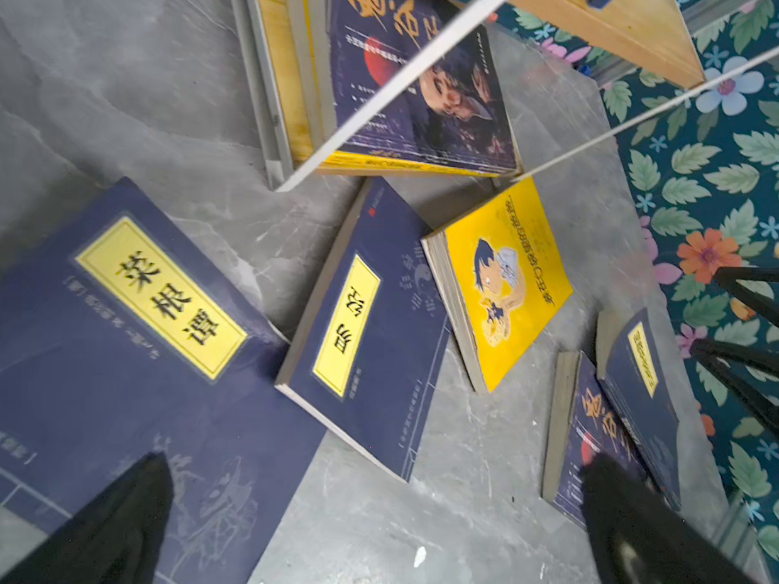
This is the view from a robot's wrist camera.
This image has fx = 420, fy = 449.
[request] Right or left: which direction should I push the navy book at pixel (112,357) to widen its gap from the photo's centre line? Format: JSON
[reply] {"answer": "left"}
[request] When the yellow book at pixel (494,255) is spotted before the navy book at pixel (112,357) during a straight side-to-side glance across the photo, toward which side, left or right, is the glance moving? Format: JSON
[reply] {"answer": "left"}
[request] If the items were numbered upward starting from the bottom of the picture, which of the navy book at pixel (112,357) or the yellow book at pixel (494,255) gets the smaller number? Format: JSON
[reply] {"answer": "the navy book"}
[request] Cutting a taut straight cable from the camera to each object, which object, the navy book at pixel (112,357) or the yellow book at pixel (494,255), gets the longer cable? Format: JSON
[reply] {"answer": "the yellow book"}
